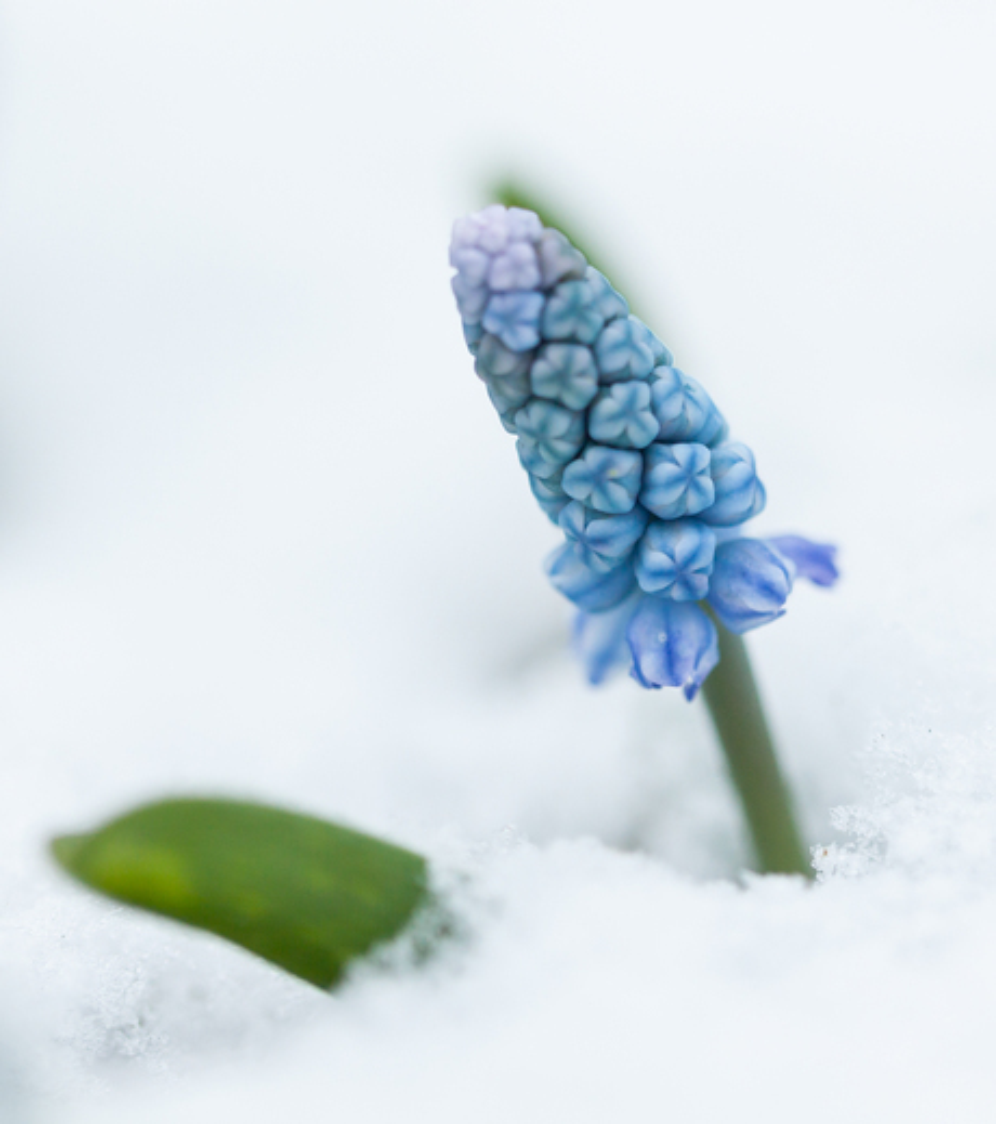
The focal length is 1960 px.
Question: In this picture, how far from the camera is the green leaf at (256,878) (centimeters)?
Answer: Roughly 11.2 cm

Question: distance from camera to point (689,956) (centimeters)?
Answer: Roughly 12.1 cm

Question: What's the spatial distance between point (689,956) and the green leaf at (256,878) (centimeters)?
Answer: Roughly 2.8 cm

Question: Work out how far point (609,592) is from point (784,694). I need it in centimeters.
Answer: Roughly 3.4 cm

